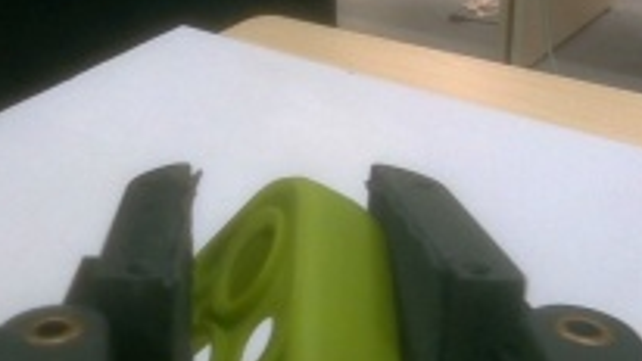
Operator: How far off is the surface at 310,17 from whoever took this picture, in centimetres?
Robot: 153.8 cm from the camera.
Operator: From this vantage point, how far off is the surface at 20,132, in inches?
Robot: Depth: 18.3 in.
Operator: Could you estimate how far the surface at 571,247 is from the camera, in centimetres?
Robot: I'd say 32.7 cm.
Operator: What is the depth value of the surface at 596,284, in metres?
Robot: That's 0.306 m.
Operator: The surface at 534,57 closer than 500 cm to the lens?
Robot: Yes
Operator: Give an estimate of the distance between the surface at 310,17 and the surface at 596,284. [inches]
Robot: roughly 51.5 in
